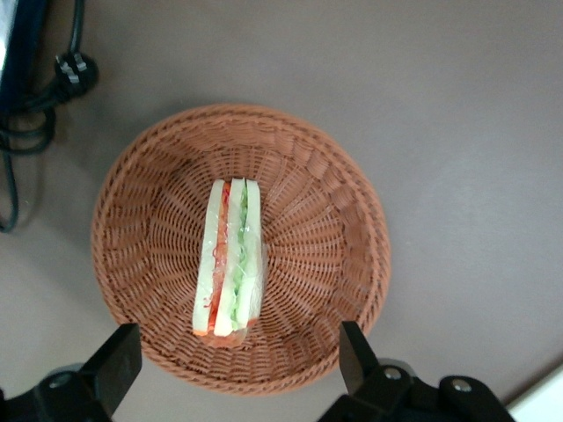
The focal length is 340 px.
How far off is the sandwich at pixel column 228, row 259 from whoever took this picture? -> 28.5 cm
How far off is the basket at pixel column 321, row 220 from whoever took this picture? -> 35.1 cm
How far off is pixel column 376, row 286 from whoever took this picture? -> 31.3 cm
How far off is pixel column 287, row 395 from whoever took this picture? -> 41.6 cm
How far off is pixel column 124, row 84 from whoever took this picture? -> 35.8 cm
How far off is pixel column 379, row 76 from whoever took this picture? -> 33.1 cm
